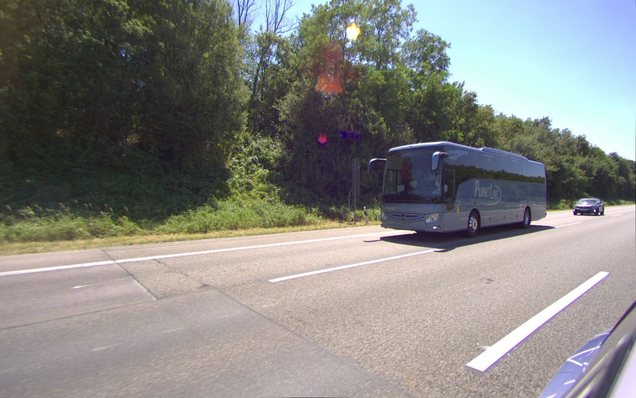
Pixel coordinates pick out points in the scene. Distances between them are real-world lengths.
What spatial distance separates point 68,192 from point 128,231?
12.4 feet

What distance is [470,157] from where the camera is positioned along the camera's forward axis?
12.4 meters

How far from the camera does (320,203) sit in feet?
67.8

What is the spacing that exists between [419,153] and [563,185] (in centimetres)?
5957

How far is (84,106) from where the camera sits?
14.9 metres

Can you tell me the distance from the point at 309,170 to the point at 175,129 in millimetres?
8894

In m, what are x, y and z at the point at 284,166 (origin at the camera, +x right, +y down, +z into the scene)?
(-2.12, -1.99, 23.62)

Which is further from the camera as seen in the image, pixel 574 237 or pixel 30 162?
pixel 30 162

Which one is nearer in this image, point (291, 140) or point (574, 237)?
point (574, 237)

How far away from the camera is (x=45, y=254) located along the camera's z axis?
27.7ft

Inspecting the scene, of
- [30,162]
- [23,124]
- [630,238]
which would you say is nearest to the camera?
[630,238]

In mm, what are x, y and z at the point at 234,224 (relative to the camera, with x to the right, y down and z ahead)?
(-3715, 1314, 15375)

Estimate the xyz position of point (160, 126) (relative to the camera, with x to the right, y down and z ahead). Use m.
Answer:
(-8.18, -3.55, 17.60)

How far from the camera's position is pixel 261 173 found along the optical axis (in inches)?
868

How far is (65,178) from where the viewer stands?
14858 millimetres

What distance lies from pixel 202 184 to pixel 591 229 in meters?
19.0

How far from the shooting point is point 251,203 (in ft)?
60.2

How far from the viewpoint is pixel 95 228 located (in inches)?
472

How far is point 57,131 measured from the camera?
17577 millimetres

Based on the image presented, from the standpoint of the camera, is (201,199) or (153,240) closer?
(153,240)

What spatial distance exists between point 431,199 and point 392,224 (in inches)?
75.5

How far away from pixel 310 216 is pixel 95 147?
37.6 feet

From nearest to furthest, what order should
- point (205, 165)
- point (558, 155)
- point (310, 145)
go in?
point (205, 165)
point (310, 145)
point (558, 155)
